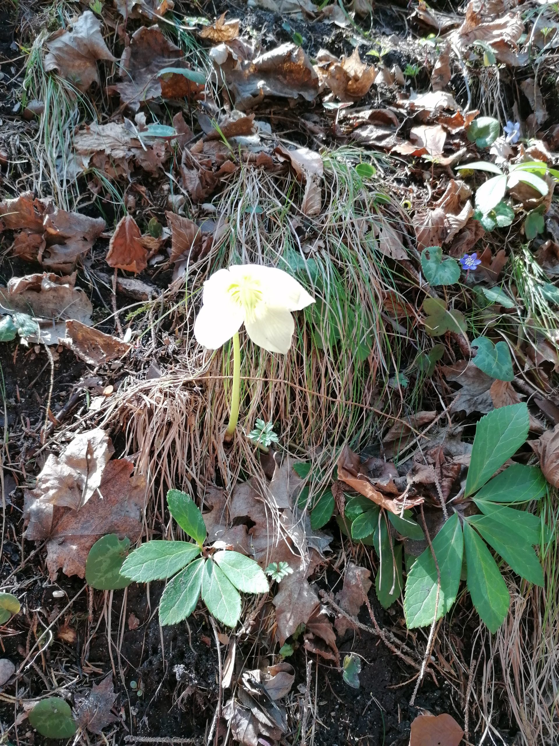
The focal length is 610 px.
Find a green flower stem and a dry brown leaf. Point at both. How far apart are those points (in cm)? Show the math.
Green flower stem: pixel (235, 389), depth ≈ 37.8 cm
Dry brown leaf: pixel (88, 518), depth ≈ 37.6 cm
Offset in the image plane ≈ 12.0 cm
Depth offset = 37.8 - 37.6 = 0.2 cm
Distance = sqrt(offset in the image plane^2 + depth offset^2) = sqrt(12.0^2 + 0.2^2) = 12.0 cm
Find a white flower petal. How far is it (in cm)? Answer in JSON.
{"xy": [276, 286], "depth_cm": 34.0}
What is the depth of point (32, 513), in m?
0.372
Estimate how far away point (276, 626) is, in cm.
37.1
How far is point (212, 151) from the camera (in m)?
0.508
